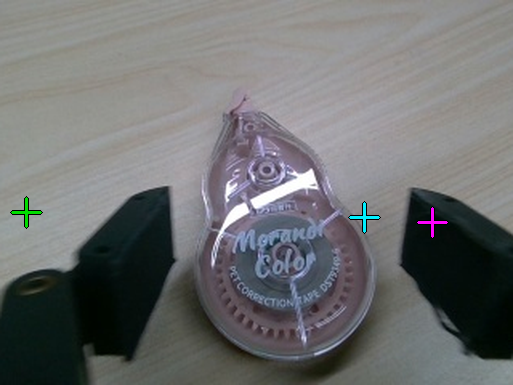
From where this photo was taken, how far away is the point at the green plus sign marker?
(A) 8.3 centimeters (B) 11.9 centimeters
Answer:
(B) 11.9 centimeters
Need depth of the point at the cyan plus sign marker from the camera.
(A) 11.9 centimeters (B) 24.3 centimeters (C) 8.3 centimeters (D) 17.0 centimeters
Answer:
(A) 11.9 centimeters
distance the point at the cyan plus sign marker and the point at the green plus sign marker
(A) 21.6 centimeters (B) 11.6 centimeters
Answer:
(B) 11.6 centimeters
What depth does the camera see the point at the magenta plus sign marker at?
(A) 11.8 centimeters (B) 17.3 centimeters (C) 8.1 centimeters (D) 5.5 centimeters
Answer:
(C) 8.1 centimeters
